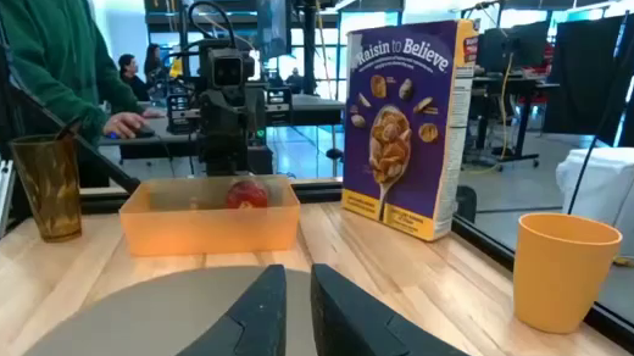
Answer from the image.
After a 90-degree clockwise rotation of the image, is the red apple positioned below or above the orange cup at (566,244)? Above.
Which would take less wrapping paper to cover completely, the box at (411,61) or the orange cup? The orange cup.
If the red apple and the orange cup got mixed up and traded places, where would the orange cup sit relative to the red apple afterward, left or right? Left.
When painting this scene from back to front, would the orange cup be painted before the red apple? No.
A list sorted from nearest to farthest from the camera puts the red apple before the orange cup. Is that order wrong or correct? Wrong.
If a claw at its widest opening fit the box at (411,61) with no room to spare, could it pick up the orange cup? Yes.
